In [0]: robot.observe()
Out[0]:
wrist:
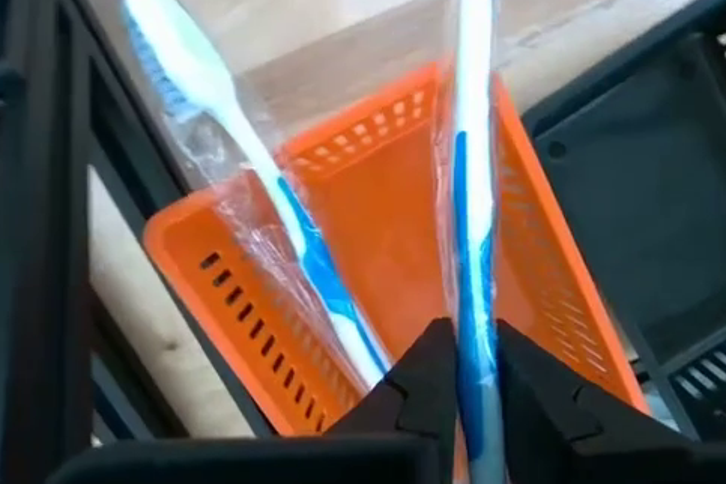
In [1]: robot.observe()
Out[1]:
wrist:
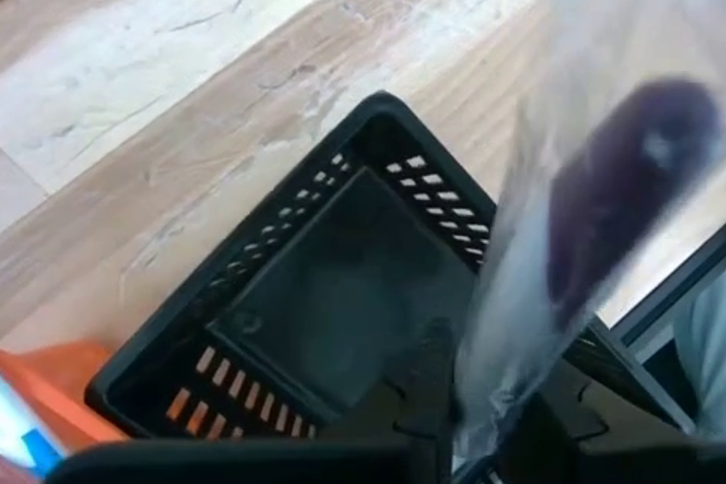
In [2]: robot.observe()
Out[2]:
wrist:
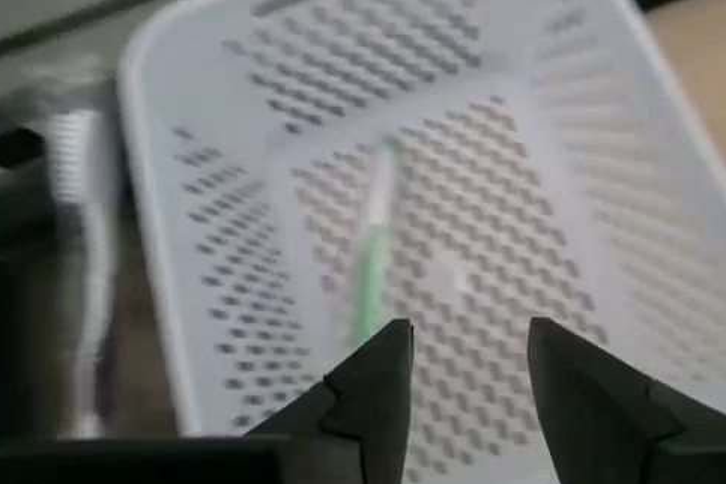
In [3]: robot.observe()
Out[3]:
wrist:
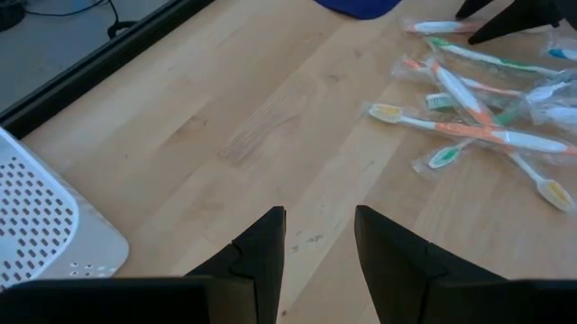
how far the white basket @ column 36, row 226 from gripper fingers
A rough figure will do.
Approximately 26 cm.
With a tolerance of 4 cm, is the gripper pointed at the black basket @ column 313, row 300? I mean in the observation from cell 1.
No.
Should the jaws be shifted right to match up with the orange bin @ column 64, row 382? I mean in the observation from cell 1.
No.
